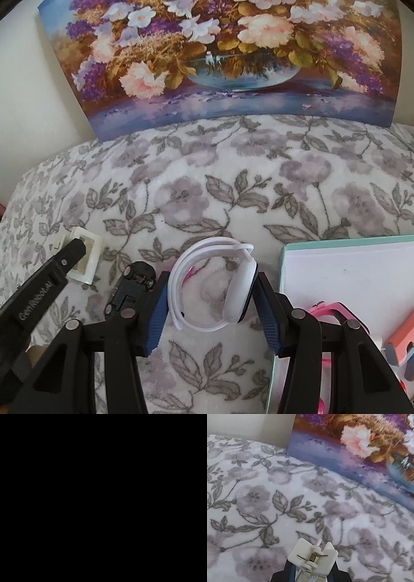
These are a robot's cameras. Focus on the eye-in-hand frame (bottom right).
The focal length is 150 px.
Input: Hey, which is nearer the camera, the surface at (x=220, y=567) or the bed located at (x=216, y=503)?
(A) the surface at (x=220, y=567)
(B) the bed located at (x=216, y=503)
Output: A
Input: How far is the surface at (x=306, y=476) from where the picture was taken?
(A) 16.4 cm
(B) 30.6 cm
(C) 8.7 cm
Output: B
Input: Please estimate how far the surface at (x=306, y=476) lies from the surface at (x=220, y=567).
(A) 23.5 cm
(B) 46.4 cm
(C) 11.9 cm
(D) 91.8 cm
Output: A
